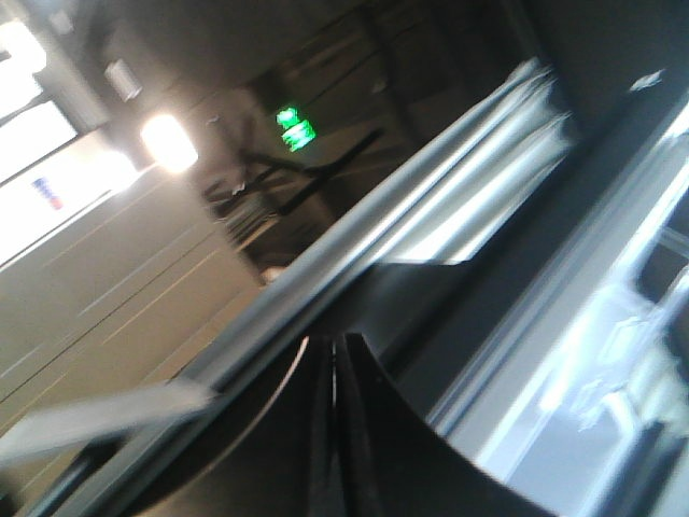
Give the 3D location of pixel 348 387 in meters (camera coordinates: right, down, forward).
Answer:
(0.003, 0.026, 0.093)

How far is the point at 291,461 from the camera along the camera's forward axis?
68mm

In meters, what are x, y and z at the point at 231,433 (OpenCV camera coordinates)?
(-0.212, 0.425, 1.155)

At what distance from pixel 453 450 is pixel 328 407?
24 millimetres

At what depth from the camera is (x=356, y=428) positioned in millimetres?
80

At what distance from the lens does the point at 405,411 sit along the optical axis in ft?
0.27

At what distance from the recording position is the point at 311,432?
0.251 ft

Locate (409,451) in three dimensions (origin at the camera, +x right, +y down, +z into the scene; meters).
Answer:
(0.011, 0.029, 0.071)

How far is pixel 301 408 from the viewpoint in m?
0.08

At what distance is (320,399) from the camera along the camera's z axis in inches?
3.41

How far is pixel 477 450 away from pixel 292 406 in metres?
0.65

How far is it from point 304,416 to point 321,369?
0.61 inches

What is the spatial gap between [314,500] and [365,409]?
0.03 metres

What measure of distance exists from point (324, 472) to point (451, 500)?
0.059 ft

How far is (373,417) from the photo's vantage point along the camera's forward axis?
8.1 cm

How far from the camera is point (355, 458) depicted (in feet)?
0.25

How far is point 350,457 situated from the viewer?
83mm

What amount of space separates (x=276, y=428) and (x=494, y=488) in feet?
0.10
